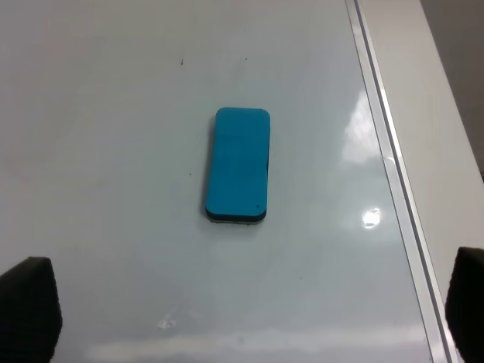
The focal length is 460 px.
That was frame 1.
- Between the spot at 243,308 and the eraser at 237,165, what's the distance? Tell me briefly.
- About 118 mm apart.
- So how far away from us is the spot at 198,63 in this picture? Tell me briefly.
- About 484 mm from the camera.
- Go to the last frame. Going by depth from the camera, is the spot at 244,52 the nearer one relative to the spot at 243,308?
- Nope.
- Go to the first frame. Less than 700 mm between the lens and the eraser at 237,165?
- Yep.
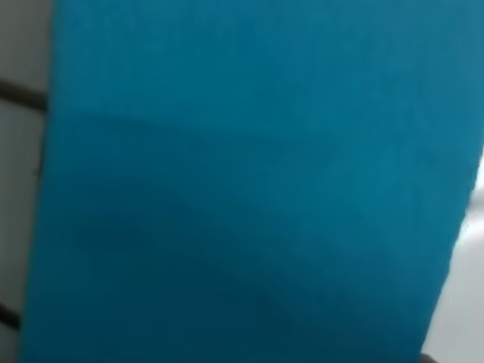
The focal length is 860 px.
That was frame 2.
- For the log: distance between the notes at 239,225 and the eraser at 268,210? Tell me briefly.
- Straight line: 4 mm.
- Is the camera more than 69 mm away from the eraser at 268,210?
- Yep.
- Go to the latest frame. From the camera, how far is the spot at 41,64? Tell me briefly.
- About 116 mm from the camera.
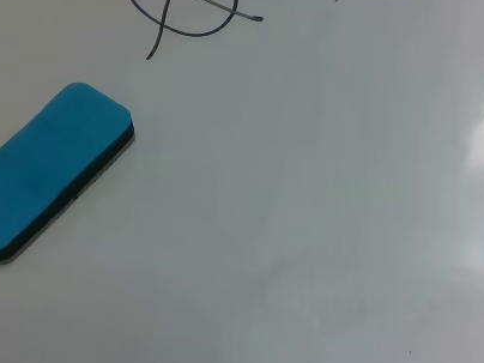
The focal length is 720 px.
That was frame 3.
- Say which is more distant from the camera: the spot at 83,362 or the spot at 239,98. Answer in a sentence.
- The spot at 239,98 is further.
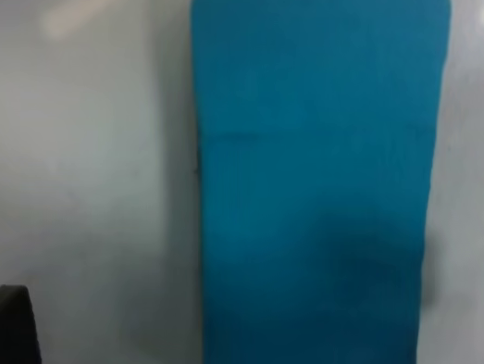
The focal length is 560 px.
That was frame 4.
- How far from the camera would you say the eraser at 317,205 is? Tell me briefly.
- 113 mm, roughly.
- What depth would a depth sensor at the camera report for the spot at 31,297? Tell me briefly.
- 109 mm or so.
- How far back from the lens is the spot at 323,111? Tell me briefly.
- 107 mm from the camera.
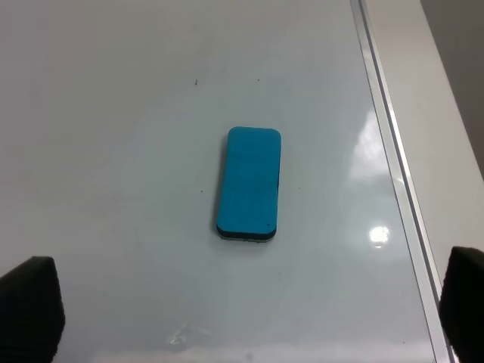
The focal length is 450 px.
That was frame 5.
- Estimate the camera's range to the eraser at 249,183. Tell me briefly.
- 396 mm.
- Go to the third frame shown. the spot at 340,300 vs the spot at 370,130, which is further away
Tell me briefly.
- Probably the spot at 370,130.
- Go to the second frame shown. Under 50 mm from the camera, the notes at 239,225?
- Nope.
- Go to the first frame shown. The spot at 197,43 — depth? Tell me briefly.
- About 498 mm.
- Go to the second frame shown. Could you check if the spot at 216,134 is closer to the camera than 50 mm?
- Nope.
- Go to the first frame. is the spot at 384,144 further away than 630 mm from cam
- Nope.
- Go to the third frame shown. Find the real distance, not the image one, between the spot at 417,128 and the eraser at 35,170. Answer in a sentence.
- The distance is about 222 mm.
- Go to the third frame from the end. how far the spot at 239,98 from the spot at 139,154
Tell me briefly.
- Around 71 mm.
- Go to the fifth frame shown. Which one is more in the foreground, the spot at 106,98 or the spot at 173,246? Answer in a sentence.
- The closer one is the spot at 173,246.
